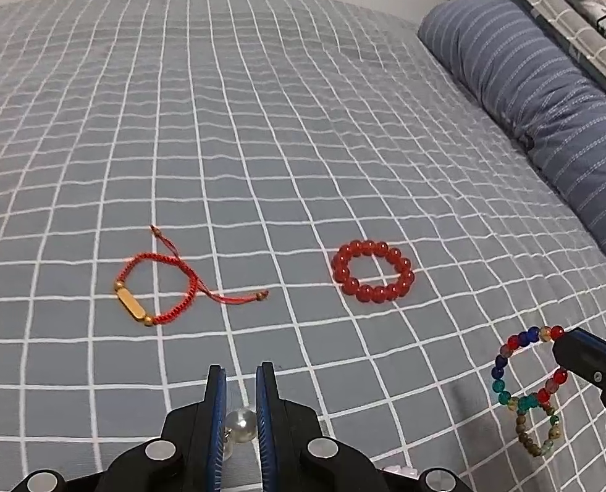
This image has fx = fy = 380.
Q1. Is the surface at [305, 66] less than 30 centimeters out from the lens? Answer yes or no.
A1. no

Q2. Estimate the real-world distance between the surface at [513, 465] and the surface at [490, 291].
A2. 17.9 centimeters

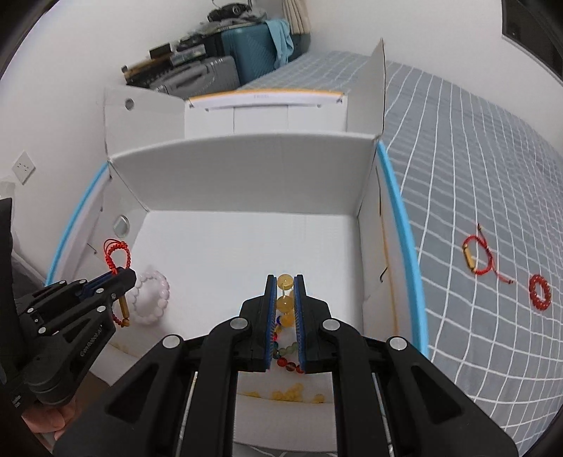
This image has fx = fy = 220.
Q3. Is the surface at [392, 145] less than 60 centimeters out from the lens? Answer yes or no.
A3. yes

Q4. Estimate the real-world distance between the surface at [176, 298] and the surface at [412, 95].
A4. 86.6 centimeters

